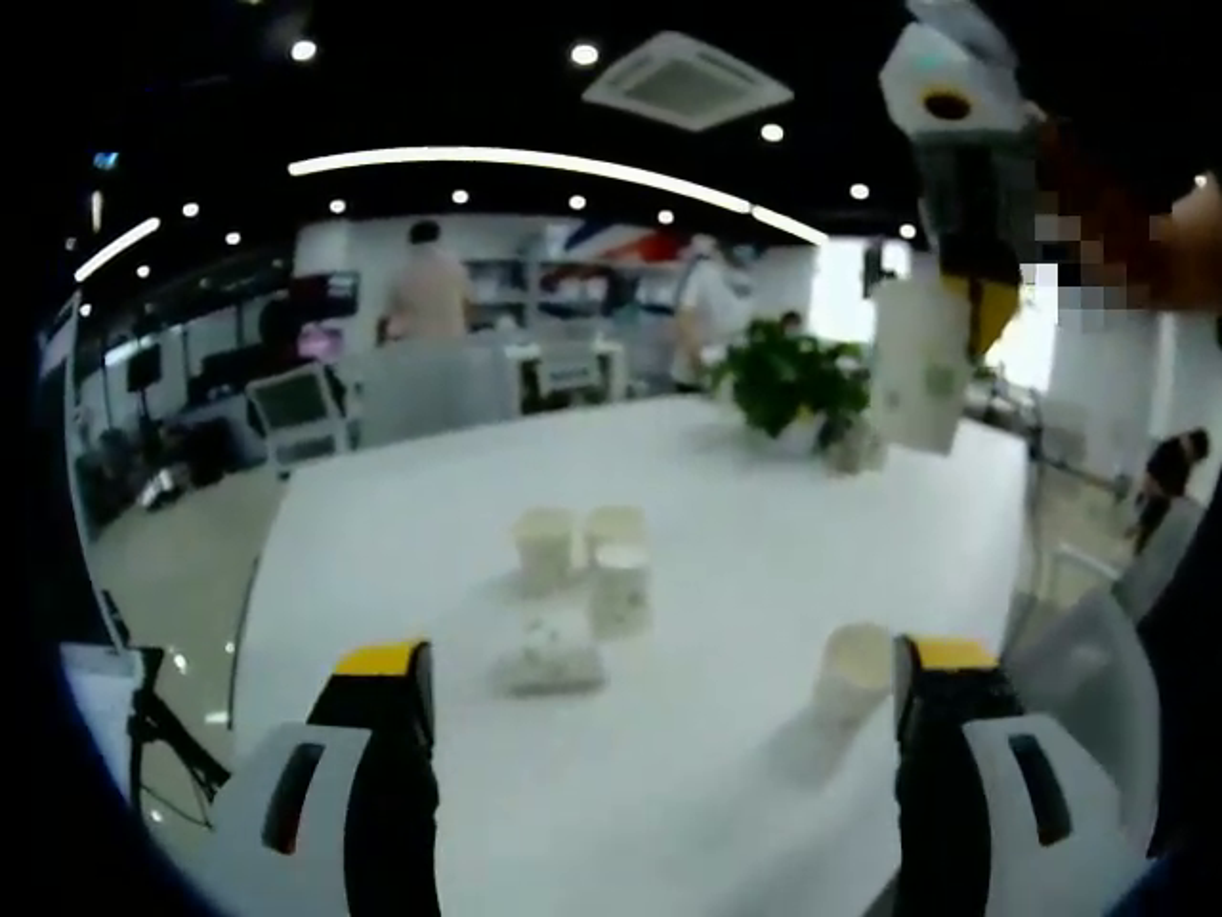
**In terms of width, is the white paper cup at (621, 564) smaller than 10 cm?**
Yes

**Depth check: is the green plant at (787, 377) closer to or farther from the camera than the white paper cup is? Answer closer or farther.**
Farther

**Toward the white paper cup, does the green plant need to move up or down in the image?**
Down

